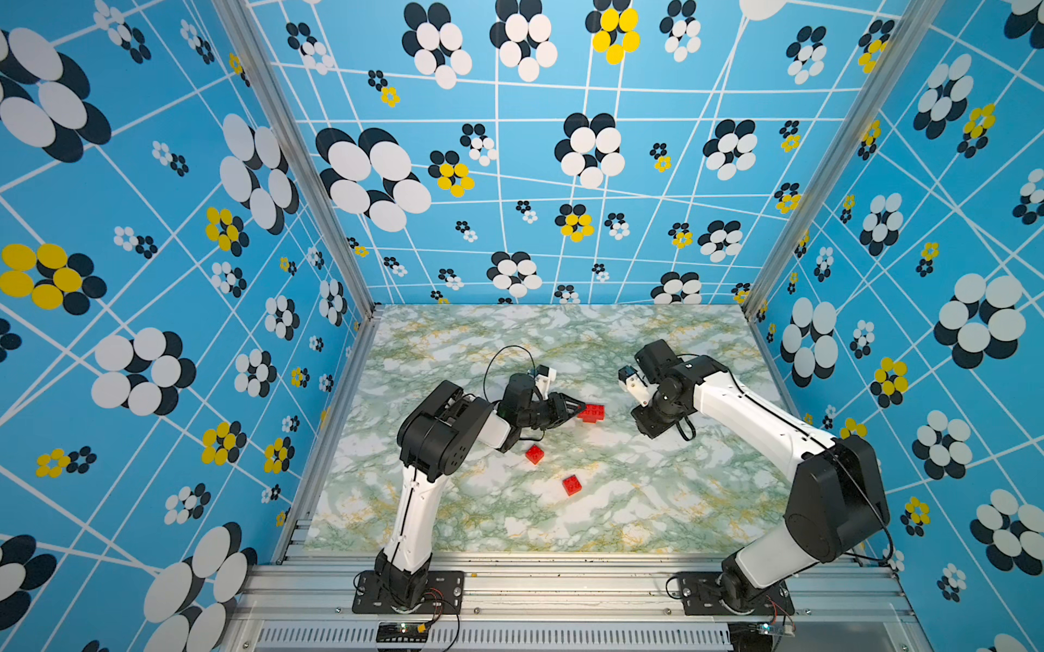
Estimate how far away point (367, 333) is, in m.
1.198
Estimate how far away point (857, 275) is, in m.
0.856
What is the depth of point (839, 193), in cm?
90.0
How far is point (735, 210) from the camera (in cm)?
101.2
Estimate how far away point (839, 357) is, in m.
0.920
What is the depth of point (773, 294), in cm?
115.5
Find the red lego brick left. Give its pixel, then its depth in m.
(535, 453), 0.913 m
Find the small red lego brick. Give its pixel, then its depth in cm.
(572, 486), 86.3 cm
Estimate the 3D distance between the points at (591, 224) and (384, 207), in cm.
53.2
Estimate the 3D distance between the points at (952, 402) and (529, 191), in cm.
90.2
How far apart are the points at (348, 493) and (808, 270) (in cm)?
121.9
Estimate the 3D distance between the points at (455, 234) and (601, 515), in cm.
78.2
